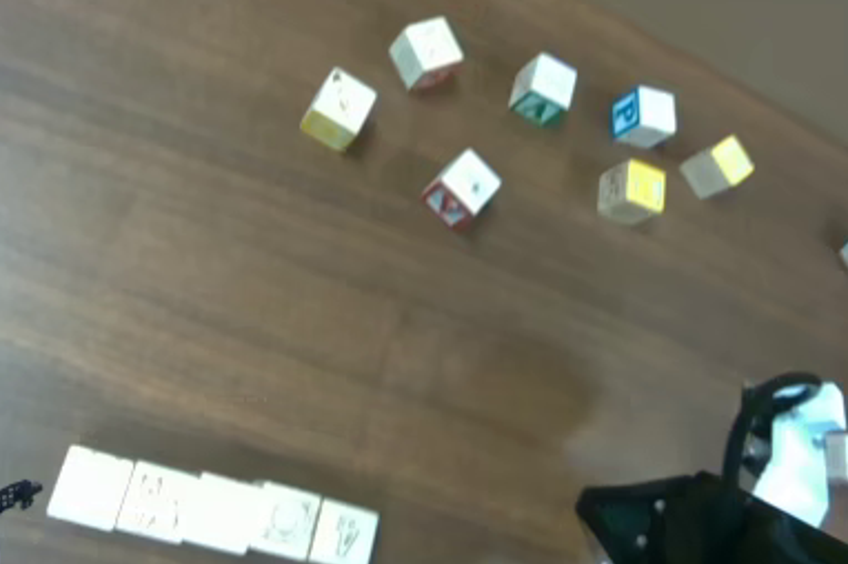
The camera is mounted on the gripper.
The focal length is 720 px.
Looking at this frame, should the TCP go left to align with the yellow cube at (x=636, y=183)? no
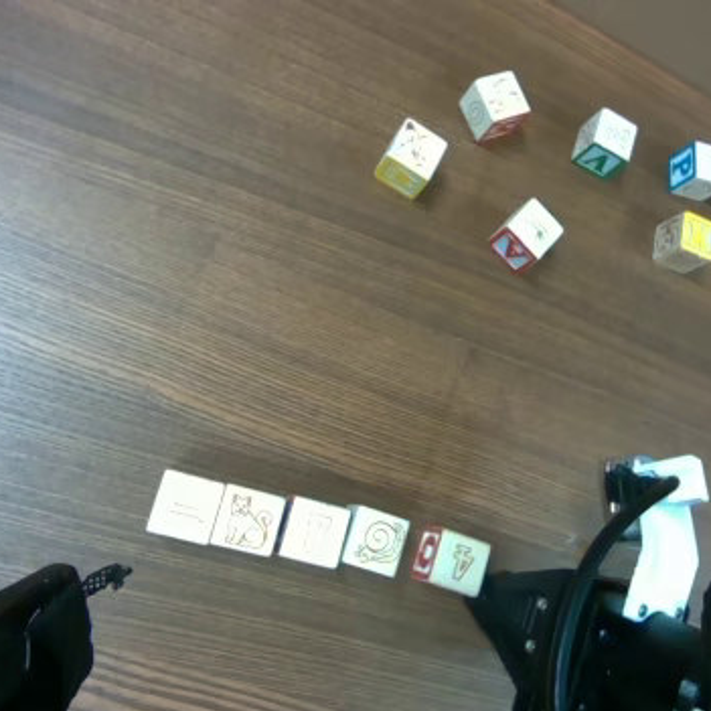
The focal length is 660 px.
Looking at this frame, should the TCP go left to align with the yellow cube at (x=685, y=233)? no
